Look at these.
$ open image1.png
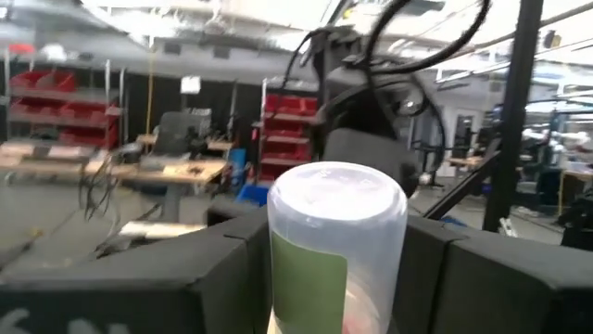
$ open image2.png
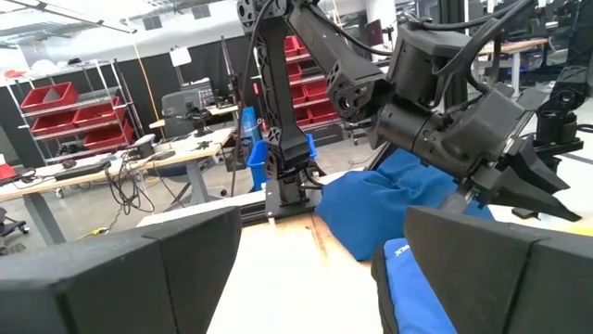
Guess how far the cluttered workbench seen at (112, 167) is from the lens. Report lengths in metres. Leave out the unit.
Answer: 1.79
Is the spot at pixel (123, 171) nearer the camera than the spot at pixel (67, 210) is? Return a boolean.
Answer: true
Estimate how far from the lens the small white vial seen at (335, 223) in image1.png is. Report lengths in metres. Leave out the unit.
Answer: 0.07
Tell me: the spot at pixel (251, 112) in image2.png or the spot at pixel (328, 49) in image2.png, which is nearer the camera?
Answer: spot at pixel (328, 49) in image2.png
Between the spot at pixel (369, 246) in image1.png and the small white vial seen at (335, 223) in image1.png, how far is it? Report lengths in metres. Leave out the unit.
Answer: 0.01
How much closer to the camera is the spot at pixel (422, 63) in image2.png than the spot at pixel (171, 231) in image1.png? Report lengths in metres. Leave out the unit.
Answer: 0.34
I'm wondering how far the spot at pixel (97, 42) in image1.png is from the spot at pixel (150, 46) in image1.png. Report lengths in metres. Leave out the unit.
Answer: 0.67
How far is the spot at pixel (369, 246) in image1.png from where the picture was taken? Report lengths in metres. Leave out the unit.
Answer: 0.08
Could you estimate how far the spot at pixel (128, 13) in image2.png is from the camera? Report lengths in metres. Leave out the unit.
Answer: 4.07
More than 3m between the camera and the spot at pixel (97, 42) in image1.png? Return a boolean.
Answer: true
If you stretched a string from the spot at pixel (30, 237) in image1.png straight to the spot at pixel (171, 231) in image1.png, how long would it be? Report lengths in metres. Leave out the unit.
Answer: 2.52
